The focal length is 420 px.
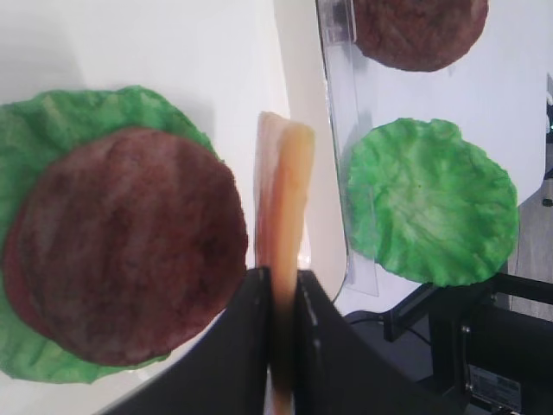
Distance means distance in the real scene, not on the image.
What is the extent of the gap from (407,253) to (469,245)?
0.045m

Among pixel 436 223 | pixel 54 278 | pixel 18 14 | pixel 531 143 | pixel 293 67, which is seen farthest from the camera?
pixel 531 143

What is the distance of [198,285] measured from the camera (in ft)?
0.580

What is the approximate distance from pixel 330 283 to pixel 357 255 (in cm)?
3.9

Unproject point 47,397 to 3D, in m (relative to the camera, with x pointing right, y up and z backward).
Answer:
(-0.099, -0.090, -0.183)

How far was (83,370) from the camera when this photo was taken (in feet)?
0.559

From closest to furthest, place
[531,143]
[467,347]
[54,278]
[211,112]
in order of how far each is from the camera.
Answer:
1. [54,278]
2. [211,112]
3. [467,347]
4. [531,143]

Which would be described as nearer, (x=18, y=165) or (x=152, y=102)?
(x=18, y=165)

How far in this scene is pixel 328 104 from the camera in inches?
9.74

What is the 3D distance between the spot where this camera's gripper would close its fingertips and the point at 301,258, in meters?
0.162

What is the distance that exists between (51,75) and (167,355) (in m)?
0.128

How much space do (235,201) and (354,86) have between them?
0.523 feet

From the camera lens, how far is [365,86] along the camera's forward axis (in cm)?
31.1

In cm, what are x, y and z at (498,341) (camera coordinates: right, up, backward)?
(21.7, -15.0, -41.8)

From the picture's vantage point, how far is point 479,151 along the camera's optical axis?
9.75 inches

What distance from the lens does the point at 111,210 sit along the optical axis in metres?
0.150

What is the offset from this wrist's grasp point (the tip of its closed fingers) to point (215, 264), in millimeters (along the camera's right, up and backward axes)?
(-28, -4, -60)

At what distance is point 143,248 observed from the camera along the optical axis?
160mm

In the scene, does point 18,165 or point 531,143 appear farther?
point 531,143

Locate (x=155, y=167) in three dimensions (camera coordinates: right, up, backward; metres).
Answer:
(-0.045, 0.008, -0.158)

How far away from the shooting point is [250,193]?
246mm

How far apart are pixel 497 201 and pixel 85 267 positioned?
222 millimetres

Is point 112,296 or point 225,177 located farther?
point 225,177

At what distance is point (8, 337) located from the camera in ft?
0.501

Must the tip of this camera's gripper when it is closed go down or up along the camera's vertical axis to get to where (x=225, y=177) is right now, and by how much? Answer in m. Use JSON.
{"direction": "up", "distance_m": 0.033}

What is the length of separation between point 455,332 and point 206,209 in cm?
36.2

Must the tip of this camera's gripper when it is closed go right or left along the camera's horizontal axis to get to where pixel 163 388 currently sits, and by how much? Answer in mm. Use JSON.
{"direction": "left", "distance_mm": 18}
